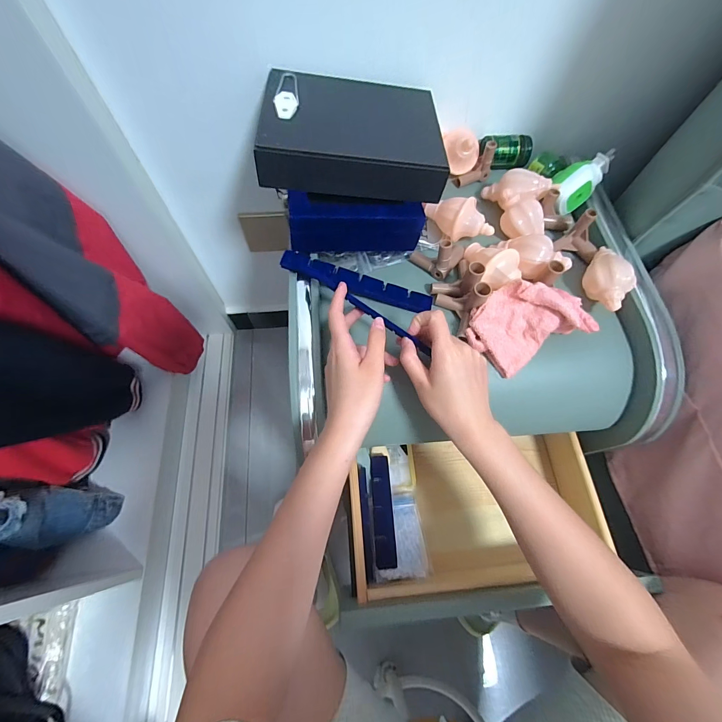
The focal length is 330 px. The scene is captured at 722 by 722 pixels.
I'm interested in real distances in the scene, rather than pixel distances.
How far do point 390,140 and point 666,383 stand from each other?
16.35 inches

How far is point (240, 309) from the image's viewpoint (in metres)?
0.837

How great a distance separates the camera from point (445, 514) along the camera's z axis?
0.496 meters

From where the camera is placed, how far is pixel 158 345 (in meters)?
0.646

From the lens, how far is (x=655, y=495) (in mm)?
438

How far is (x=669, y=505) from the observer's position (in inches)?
16.60

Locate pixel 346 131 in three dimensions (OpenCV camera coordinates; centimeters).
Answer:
(-1.6, -25.5, 36.7)

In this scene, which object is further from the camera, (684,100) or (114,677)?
(114,677)

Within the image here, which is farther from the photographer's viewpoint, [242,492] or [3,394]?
[242,492]

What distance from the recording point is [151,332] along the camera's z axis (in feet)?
2.030

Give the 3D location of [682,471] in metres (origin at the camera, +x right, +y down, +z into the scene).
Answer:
(0.397, 0.136, 0.407)

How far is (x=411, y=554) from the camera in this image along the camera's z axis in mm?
425

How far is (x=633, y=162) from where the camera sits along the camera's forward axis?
0.500m

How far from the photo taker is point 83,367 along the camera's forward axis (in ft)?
1.701

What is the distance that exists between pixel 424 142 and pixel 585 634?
488 millimetres

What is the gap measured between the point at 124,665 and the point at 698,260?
102.5 centimetres

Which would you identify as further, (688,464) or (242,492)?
(242,492)

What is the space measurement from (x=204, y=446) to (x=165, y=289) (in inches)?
14.20

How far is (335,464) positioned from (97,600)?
657 mm

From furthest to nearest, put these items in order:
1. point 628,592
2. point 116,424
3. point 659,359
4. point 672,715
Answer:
point 116,424
point 659,359
point 628,592
point 672,715

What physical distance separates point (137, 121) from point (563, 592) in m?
0.729

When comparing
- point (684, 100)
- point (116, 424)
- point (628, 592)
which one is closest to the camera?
point (628, 592)

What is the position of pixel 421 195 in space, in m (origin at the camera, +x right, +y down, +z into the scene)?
(0.069, -0.189, 0.377)
